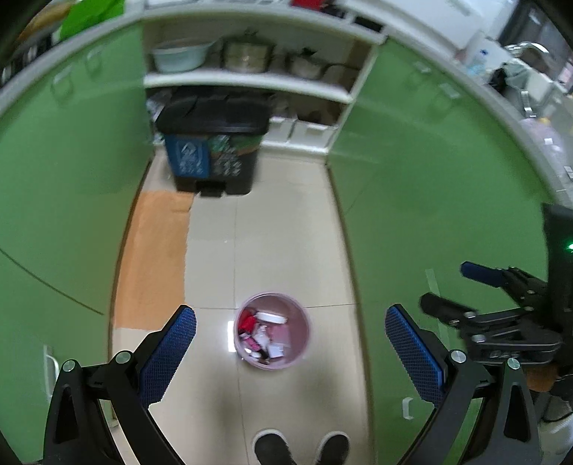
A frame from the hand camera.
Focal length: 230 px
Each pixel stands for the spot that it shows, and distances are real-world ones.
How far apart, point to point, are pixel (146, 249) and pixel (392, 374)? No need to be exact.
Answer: Approximately 98 centimetres
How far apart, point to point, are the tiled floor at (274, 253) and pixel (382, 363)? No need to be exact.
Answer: Approximately 57 centimetres
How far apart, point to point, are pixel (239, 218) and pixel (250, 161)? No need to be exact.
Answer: Approximately 24 centimetres
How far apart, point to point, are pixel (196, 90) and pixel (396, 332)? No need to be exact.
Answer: Approximately 103 centimetres
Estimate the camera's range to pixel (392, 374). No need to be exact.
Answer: Approximately 55 centimetres
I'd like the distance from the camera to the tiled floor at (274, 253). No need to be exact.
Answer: Approximately 89 centimetres
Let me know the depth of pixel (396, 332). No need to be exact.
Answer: Approximately 9 centimetres
